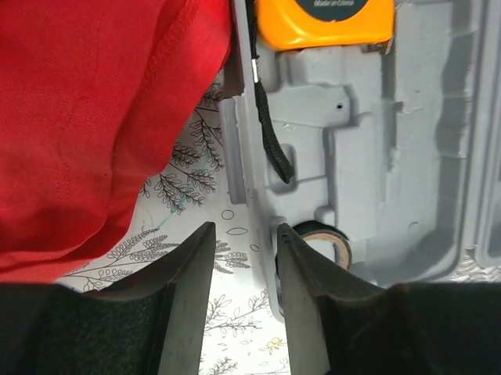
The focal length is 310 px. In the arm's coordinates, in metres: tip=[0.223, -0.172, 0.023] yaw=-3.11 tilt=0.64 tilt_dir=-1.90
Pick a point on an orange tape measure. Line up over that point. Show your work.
Orange tape measure: at (325, 19)
Going straight down, the gripper lands at: (238, 218)
Gap right in the image ≈ 0.031 m
Gap up in the image ≈ 0.091 m
Image right, in the arm's axes = (cos(yaw), sin(yaw)) = (cos(-3.11), sin(-3.11)) = (-1.000, -0.032)
Image up, in the arm's axes = (-sin(yaw), cos(yaw)) = (0.032, -1.000)
Move = gap right * image right + gap up * image up = 0.031 * (-1.000, -0.032) + 0.091 * (0.032, -1.000) = (-0.028, -0.092) m
New position = tip + move = (0.223, -0.172) + (-0.028, -0.092) = (0.195, -0.264) m
Distance to move = sqrt((-0.028)^2 + (-0.092)^2) = 0.096 m
Lined up to begin with (within 0.02 m)? 0.096 >= 0.02, so no
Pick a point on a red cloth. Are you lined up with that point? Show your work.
Red cloth: at (94, 118)
Going straight down, the gripper lands at: (238, 218)
Gap right in the image ≈ -0.055 m
Gap up in the image ≈ 0.055 m
Image right, in the arm's axes = (cos(yaw), sin(yaw)) = (cos(-3.11), sin(-3.11)) = (-1.000, -0.032)
Image up, in the arm's axes = (-sin(yaw), cos(yaw)) = (0.032, -1.000)
Move = gap right * image right + gap up * image up = -0.055 * (-1.000, -0.032) + 0.055 * (0.032, -1.000) = (0.057, -0.053) m
New position = tip + move = (0.223, -0.172) + (0.057, -0.053) = (0.280, -0.225) m
Distance to move = sqrt(0.057^2 + (-0.053)^2) = 0.078 m
Lined up (within 0.02 m)? 0.078 >= 0.02, so no
